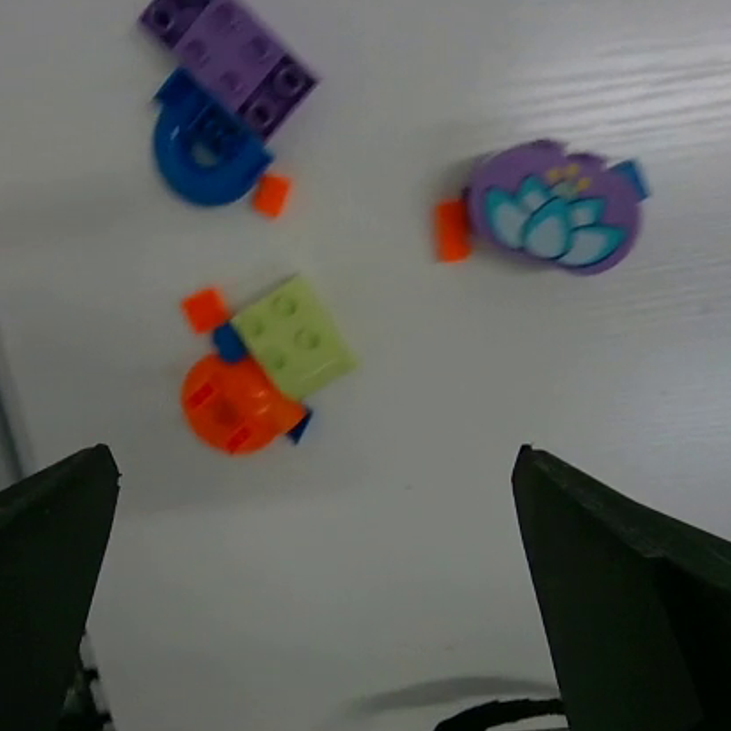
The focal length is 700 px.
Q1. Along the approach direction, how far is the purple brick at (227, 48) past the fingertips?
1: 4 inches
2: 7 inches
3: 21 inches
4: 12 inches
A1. 2: 7 inches

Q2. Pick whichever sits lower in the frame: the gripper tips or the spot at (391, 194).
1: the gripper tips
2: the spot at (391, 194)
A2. 1: the gripper tips

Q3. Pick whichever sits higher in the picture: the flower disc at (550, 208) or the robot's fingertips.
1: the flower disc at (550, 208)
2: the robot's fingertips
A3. 1: the flower disc at (550, 208)

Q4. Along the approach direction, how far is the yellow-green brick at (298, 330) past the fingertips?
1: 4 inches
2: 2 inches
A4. 1: 4 inches

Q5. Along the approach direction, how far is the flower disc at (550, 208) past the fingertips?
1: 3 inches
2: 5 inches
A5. 2: 5 inches

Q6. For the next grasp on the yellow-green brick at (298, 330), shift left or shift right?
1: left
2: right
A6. 1: left

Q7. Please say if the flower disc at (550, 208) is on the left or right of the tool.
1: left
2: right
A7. 2: right

